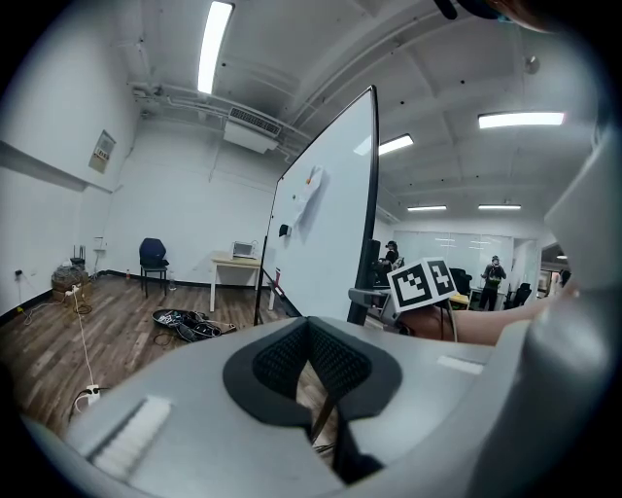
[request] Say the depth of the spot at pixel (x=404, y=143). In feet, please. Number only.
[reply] 5.1
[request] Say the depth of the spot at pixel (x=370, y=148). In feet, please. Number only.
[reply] 1.1
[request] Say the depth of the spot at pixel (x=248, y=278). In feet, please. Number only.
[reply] 9.2
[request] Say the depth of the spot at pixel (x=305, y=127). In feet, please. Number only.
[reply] 8.3
